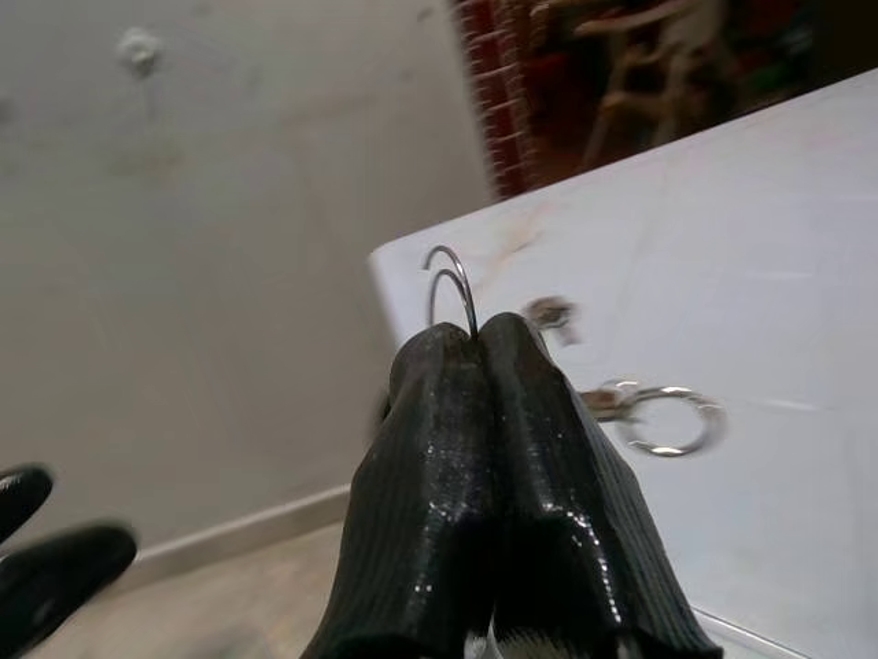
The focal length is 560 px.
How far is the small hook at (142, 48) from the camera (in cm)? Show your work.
Actual size: about 6.6 cm
Endpoints: (125, 66), (156, 35)
Apparent size = sqrt((156 - 125)^2 + (66 - 35)^2) = 44 px
Depth = focal length * actual size / apparent size = 560 * 6.6 / 44 = 84.0 cm
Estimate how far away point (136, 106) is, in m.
0.849
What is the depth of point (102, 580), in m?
0.179
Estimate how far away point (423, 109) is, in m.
0.880
